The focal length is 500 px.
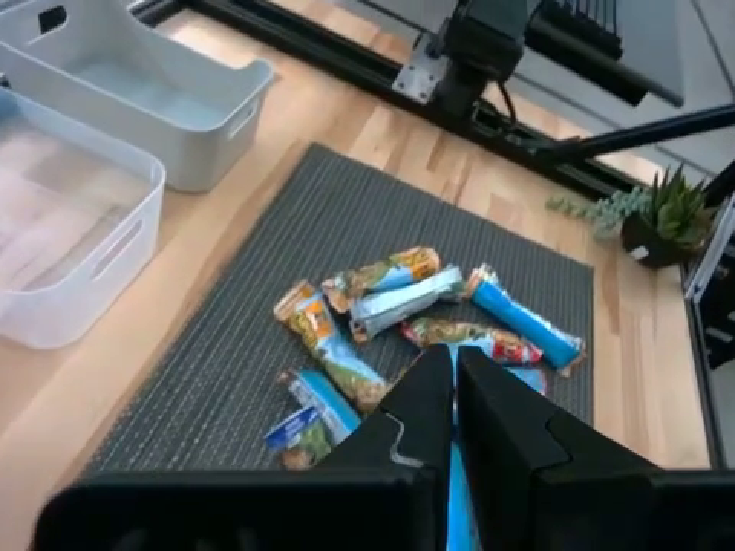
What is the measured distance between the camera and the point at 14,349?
1.139ft

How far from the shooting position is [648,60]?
0.836 meters

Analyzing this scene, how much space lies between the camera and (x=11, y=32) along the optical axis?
0.433 metres

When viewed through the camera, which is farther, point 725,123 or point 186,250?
point 725,123

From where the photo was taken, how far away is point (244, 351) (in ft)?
1.274

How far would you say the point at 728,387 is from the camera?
1.686 m

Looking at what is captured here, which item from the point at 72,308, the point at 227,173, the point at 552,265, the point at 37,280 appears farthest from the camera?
the point at 552,265

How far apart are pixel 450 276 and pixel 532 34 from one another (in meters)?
0.589

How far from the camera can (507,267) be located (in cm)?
52.5

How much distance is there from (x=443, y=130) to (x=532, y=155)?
4.77 inches

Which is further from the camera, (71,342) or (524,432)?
(71,342)

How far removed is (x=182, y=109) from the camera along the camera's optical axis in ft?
1.720

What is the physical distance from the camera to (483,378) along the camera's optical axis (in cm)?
8.6

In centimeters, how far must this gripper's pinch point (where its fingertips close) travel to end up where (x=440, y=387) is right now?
2.7

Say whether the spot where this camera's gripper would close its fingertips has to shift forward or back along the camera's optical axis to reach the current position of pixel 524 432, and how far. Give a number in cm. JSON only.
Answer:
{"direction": "back", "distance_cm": 4.2}

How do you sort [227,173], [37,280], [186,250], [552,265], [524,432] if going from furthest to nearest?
[552,265]
[227,173]
[186,250]
[37,280]
[524,432]

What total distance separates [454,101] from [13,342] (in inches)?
20.46

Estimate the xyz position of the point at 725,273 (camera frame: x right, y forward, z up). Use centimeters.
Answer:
(50.2, 65.1, 0.3)

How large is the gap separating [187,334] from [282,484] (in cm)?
37.4

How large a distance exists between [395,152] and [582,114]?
87.99 inches

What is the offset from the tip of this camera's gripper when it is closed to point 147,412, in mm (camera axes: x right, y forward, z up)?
(-166, 236, -72)

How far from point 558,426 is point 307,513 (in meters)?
0.044

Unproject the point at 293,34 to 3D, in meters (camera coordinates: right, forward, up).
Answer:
(-0.095, 0.655, 0.314)

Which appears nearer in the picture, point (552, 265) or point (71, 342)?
point (71, 342)

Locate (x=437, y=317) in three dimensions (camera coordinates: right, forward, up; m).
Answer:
(0.065, 0.453, -0.039)

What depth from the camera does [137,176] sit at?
1.445 feet

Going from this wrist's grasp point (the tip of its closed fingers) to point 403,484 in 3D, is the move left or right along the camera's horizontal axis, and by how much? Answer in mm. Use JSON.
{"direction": "left", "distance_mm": 17}
